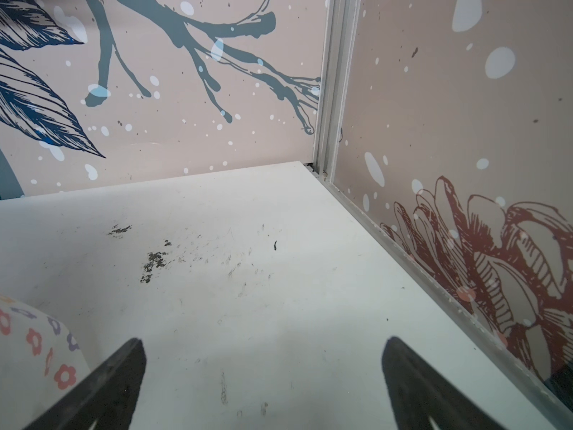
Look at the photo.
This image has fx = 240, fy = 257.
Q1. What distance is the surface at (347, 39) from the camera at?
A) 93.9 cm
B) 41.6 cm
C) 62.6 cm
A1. B

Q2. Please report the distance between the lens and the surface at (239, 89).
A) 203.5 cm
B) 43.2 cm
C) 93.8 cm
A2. B

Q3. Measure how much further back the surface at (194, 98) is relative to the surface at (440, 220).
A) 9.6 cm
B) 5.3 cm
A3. A

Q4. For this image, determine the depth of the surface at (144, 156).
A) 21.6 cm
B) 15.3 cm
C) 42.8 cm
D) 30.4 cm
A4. C

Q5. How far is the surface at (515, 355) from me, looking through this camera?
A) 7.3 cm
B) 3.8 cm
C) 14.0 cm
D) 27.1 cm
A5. D

